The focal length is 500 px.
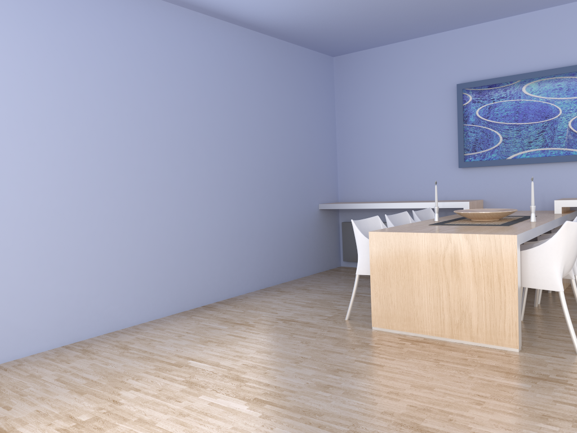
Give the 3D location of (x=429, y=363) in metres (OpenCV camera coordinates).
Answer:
(0.82, 0.86, 2.92)

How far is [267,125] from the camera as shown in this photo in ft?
17.6

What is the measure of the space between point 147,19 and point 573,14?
3.93m

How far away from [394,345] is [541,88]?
320 centimetres

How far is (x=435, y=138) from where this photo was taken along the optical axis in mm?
5657

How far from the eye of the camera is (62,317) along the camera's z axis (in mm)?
3567

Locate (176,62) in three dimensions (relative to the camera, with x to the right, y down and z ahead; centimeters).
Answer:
(-98, -135, 438)

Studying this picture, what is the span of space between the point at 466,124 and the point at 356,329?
2858mm

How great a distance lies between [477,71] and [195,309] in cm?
380

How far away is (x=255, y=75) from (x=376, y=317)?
113 inches

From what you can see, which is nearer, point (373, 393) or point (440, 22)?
point (373, 393)

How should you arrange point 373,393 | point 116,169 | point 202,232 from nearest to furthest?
point 373,393
point 116,169
point 202,232

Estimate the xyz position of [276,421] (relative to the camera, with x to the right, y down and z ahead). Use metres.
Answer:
(-0.05, 0.93, 2.28)

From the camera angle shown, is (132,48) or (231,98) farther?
(231,98)

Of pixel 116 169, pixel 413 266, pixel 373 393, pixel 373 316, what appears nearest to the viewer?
pixel 373 393

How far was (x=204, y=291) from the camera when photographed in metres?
4.65

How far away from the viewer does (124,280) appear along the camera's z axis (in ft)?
13.0

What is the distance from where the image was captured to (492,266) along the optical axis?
122 inches

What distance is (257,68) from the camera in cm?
523

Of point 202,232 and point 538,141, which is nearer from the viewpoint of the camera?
point 202,232

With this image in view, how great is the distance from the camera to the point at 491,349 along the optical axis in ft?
10.2

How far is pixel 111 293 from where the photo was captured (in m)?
3.88

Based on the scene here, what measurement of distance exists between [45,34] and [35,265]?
62.9 inches
